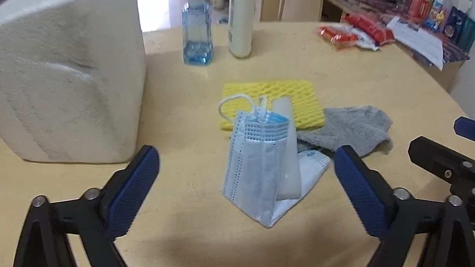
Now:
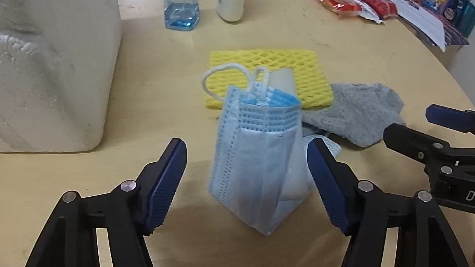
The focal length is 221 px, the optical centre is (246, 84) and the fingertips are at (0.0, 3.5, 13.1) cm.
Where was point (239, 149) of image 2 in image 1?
[245, 155]
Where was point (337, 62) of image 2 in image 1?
[332, 89]
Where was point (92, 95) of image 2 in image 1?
[129, 118]
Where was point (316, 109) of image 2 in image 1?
[310, 130]
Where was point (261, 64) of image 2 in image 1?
[265, 94]
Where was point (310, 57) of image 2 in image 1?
[307, 86]
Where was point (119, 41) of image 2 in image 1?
[145, 73]
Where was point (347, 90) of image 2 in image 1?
[339, 113]
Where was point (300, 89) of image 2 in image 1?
[297, 113]
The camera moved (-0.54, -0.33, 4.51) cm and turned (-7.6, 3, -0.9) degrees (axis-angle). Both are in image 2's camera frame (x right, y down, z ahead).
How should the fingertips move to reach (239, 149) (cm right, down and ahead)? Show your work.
In image 1: (245, 155)
Lens distortion: small
Corrected for the turn = (245, 155) rotated by (7.6, -3, 0.9) degrees = (233, 124)
Parallax in y = 124 − 149 = -25 px
Pixels from centre = 124 − 84 = 40 px
Depth = (focal length × move down − pixels from centre × move ahead) / parallax = (221 × (-0.33) − 40 × 4.51) / (-25) = (-72.93 − 180.4) / (-25) = -253.33 / (-25) = 10.1 cm
Right of the camera = (x − centre x) × depth / focal length = (239 − 246) × 10.1 / 221 = -0.3 cm
Down from the camera = (y − centre y) × depth / focal length = (149 − 84) × 10.1 / 221 = 3.0 cm
From the fingertips = (right, down, depth) − fingertips = (-0.3, 3.0, 10.1) − (0.0, 3.5, 13.1) = (-0.3, -0.5, -3.0) cm
If I closed now, would that point be between the fingertips? maybe
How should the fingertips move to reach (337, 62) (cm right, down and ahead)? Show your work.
In image 1: (332, 89)
Lens distortion: small
Corrected for the turn = (332, 89) rotated by (7.6, -3, 0.9) degrees = (319, 61)
Parallax in x = 319 − 337 = -18 px
Pixels from centre = 319 − 246 = 73 px
Depth = (focal length × move right − pixels from centre × move ahead) / parallax = (221 × (-0.54) − 73 × 4.51) / (-18) = (-119.34 − 329.23) / (-18) = -448.57 / (-18) = 24.9 cm
Right of the camera ≈ 11.0 cm
Down from the camera ≈ -2.6 cm
From the fingertips = (right, down, depth) − fingertips = (11.0, -2.6, 24.9) − (0.0, 3.5, 13.1) = (11.0, -6.1, 11.8) cm
If I closed now, would that point be between the fingertips? no
